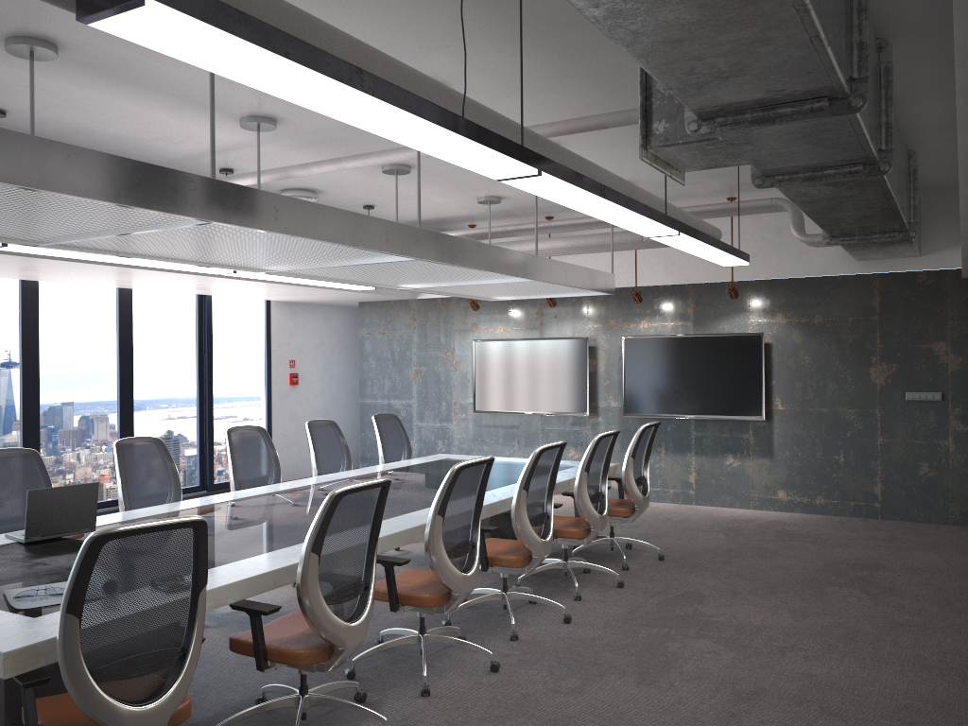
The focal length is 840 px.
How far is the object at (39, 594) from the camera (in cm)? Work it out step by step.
Opposite edges: (14, 595), (64, 589)
Real size ≈ 19.5 cm
Size in the image = √((64 - 14)² + (595 - 589)²) = 50 px
Distance from the camera = focal length × real size / size in the image = 840 × 19.5 / 50 = 327.6 cm
